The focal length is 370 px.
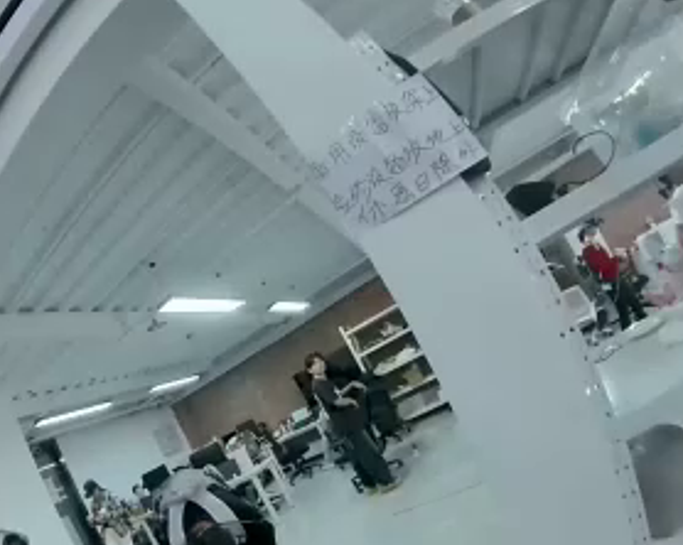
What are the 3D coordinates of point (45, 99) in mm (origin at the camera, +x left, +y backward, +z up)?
(1009, -1104, 718)

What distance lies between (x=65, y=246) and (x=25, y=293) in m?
0.57

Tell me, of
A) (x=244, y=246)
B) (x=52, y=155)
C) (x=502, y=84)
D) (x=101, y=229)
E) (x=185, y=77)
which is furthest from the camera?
(x=244, y=246)

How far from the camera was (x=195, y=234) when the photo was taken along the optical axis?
9.611 ft

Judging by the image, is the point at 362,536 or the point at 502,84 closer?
the point at 502,84

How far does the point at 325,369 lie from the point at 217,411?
1.88 meters

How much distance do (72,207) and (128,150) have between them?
488 mm

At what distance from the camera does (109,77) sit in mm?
1245

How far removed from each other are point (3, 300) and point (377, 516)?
366.3 centimetres

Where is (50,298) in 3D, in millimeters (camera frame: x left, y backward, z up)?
(2253, -2378, -73)

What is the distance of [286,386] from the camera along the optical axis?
4.65m

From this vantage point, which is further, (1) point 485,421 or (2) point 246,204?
(2) point 246,204

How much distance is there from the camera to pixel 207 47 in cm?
176.7

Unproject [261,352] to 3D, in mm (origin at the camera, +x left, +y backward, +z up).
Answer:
(1047, -4796, -1041)

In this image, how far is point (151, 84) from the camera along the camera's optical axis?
1568 millimetres

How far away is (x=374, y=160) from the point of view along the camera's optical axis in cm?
73.0

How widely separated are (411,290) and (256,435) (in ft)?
14.50

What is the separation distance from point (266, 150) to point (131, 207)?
1012mm

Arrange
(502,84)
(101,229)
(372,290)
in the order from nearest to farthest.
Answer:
1. (502,84)
2. (101,229)
3. (372,290)

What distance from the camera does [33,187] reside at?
137.1 cm

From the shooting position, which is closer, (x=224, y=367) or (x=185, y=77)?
(x=185, y=77)

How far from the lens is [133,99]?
162.4 centimetres

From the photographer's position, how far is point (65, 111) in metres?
1.21
